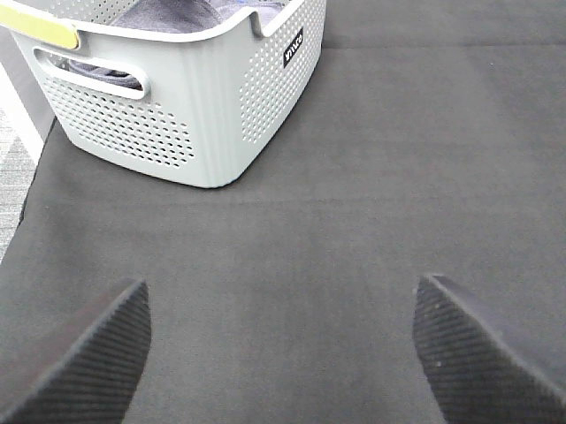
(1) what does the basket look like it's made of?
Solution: molded plastic
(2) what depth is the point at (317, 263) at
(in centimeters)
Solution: 42.7cm.
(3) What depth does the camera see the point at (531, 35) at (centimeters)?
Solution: 72.0cm.
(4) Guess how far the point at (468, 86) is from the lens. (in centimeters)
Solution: 62.6cm.
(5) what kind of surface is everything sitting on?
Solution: a flat, dark grey surface with faint creases
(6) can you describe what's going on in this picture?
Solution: a pale basket with lots of small holes sits near the top left, with some greyish-purple fabric inside and a yellowish strip on its rim. the rest of the dark surface is mostly empty. two blurry dark gripper fingers poke in from the bottom corners.
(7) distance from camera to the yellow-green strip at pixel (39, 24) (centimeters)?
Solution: 36.4cm.
